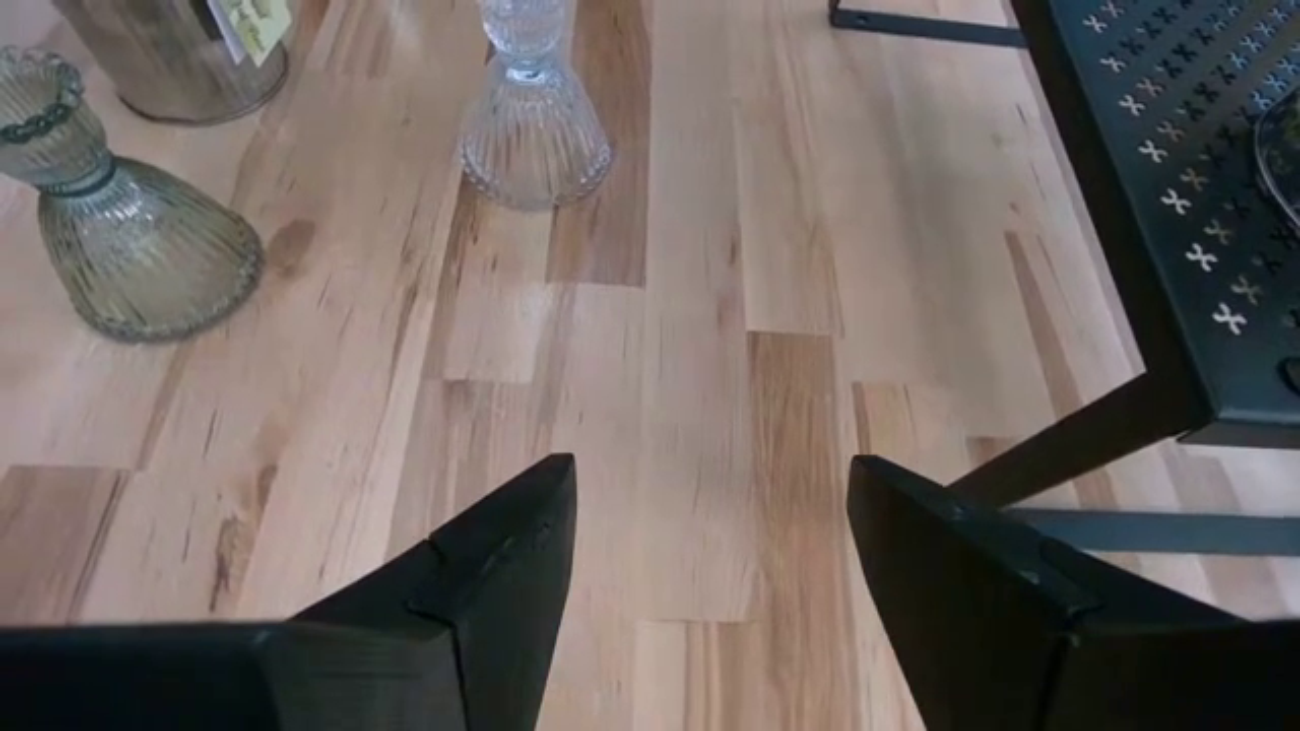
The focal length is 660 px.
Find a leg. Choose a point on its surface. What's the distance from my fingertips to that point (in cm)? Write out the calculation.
Where the fingertips would meet: at (722, 479), depth ≈ 10.9 cm
Leg: at (1140, 415), depth ≈ 14.5 cm
Ahead = object depth - fingertip depth = 14.5 - 10.9 = 3.6 cm
Right of the fingertips ≈ 9.7 cm
Down from the fingertips ≈ -0.8 cm
Total distance = √(ahead² + right² + down²) = √(3.6² + 9.7² + (-0.8)²) = 10.4 cm
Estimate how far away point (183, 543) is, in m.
0.224
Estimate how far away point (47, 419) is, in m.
0.238
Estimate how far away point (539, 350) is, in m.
0.272
